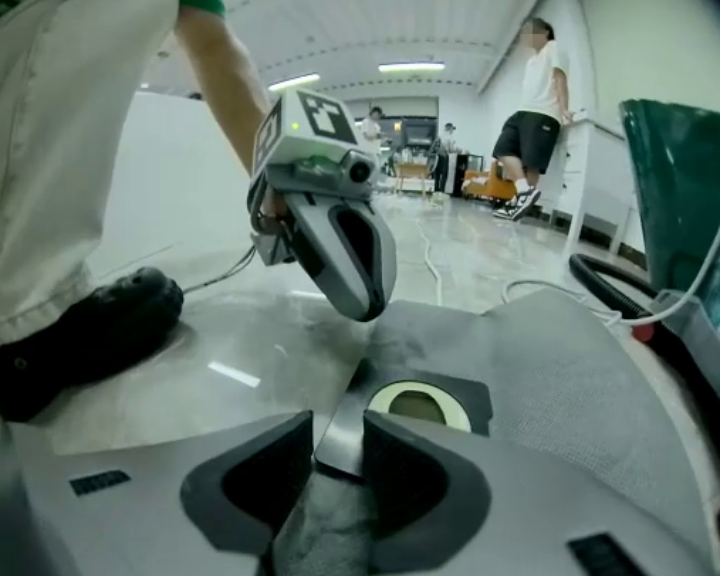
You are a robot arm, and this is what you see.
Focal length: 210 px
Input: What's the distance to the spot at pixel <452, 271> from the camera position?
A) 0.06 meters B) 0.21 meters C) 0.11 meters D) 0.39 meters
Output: D
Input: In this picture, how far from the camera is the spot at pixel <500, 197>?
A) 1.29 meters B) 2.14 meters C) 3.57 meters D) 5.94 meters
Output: B
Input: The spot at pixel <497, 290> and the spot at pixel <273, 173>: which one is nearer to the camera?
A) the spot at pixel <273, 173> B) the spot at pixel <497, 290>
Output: A
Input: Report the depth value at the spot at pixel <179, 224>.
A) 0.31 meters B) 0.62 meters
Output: B
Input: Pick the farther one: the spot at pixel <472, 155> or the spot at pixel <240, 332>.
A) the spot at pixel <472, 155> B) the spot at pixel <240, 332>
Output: A
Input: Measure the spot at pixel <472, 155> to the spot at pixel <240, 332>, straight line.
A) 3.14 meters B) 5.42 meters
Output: B
